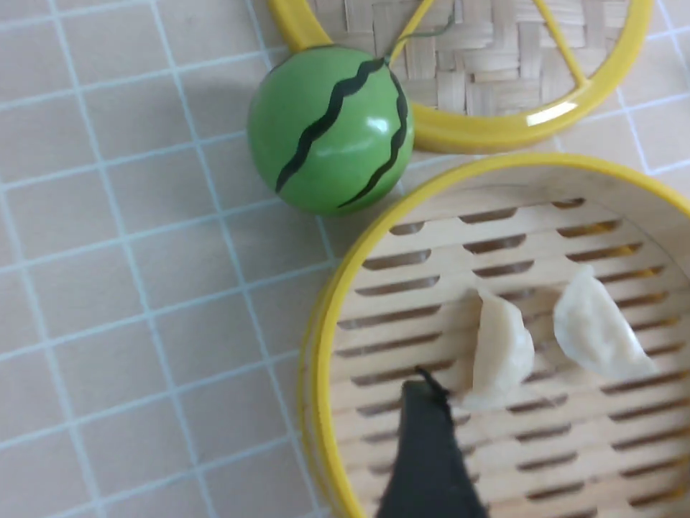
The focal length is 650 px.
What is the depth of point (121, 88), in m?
0.324
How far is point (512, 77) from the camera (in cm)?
33.7
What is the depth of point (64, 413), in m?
0.299
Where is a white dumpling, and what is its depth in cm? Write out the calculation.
Location: (597, 340)
Opposite edges: (565, 290), (622, 378)
Span in the image = √((622 - 565)² + (378 - 290)²) = 105 px
Real span ≈ 4.8 cm
Depth = focal length × real span / span in the image = 650 × 4.8 / 105 = 29.7 cm
